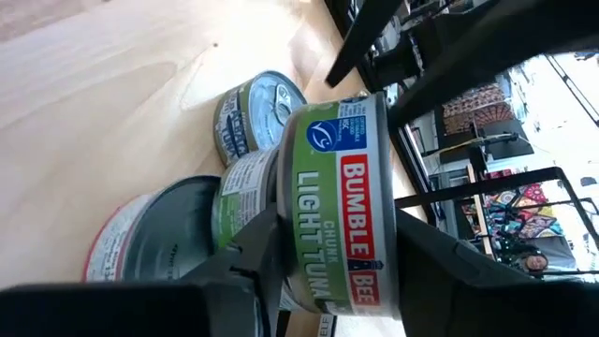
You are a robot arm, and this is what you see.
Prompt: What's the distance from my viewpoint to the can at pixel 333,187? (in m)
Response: 0.086 metres

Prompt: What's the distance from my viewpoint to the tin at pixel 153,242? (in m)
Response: 0.116 metres

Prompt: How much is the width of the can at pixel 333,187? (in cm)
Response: 3.2 centimetres

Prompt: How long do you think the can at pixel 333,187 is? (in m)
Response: 0.067 metres

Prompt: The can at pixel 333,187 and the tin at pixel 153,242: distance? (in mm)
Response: 76 millimetres

